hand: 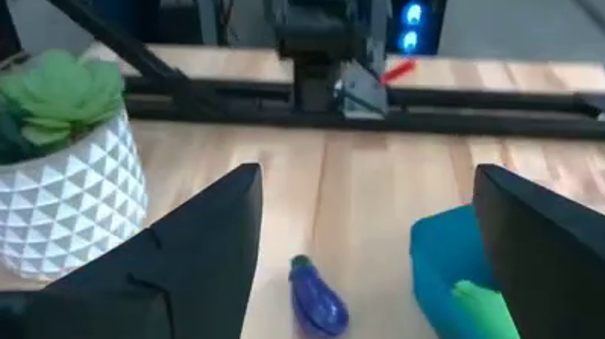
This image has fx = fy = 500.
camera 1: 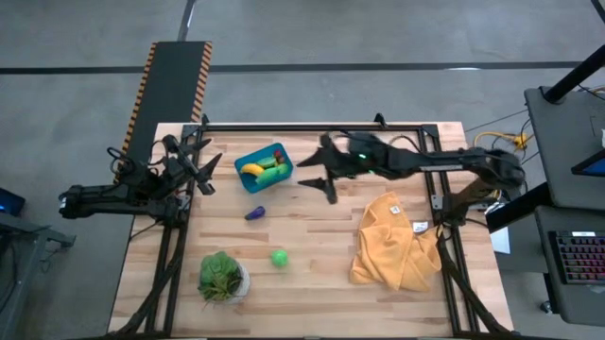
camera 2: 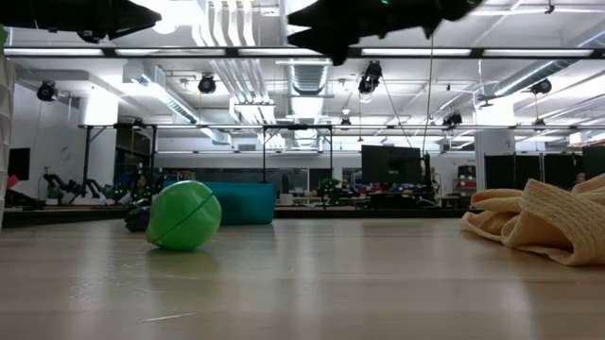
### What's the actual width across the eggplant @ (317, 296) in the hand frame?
0.032 metres

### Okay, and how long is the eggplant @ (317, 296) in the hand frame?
0.059 metres

